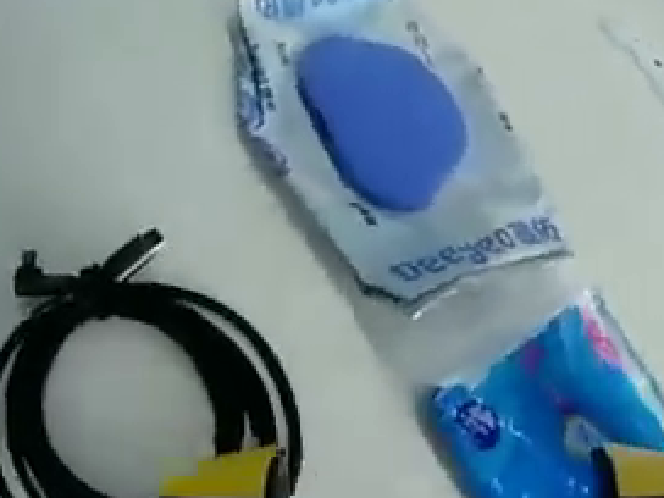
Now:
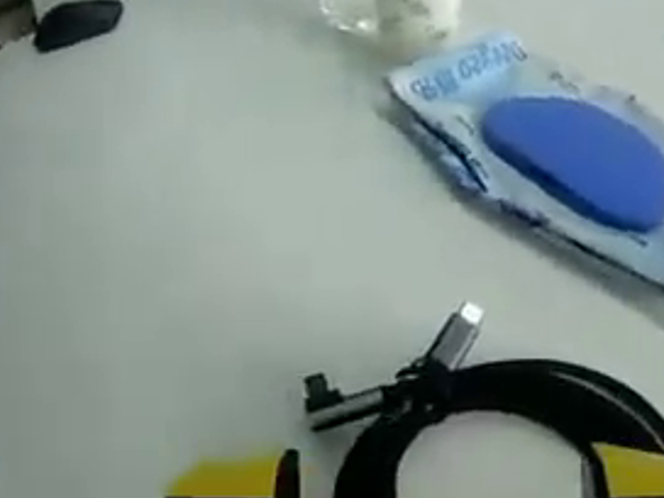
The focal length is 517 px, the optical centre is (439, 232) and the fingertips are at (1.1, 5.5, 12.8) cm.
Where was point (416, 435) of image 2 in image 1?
[77, 326]
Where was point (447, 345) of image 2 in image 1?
[125, 257]
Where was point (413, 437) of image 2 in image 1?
[75, 327]
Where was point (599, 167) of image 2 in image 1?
[383, 131]
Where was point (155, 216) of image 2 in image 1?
[8, 75]
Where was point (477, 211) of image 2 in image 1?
[243, 143]
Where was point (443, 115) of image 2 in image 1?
[265, 38]
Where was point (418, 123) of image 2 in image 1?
[242, 39]
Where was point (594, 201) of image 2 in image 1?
[354, 165]
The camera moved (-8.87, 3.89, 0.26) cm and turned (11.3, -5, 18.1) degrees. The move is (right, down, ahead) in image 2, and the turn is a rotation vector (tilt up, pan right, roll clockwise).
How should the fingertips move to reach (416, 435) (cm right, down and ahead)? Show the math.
In image 1: (77, 326)
Lens distortion: too large to triangulate
Depth ≈ 14.5 cm
Right of the camera ≈ -0.7 cm
Down from the camera ≈ 6.1 cm
From the fingertips = (right, down, depth) − fingertips = (-0.7, 6.1, 14.5) − (1.1, 5.5, 12.8) = (-1.8, 0.6, 1.7) cm
Between the fingers? no
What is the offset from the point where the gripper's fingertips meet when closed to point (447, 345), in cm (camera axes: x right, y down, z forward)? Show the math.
In image 1: (125, 257)
Lens distortion: too large to triangulate
Depth ≈ 15.6 cm
Right of the camera = (x − centre x) × depth / focal length = (447 − 439) × 15.6 / 517 = 0.2 cm
Down from the camera = (y − centre y) × depth / focal length = (345 − 232) × 15.6 / 517 = 3.4 cm
From the fingertips = (right, down, depth) − fingertips = (0.2, 3.4, 15.6) − (1.1, 5.5, 12.8) = (-0.9, -2.1, 2.8) cm
Between the fingers? no
